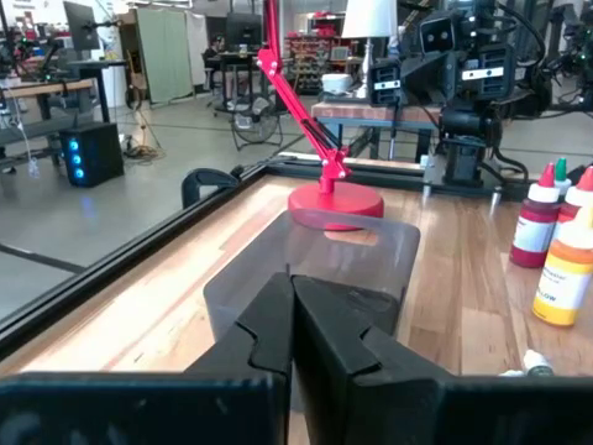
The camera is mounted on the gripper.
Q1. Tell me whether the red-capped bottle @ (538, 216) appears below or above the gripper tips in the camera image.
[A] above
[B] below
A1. A

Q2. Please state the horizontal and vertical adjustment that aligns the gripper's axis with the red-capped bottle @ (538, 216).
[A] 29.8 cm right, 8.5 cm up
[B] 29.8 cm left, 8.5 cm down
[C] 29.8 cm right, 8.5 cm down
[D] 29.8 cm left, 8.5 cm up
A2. C

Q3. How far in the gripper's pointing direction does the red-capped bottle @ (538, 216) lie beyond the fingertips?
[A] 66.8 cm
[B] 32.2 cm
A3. B

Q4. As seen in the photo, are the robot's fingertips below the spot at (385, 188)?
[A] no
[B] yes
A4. B

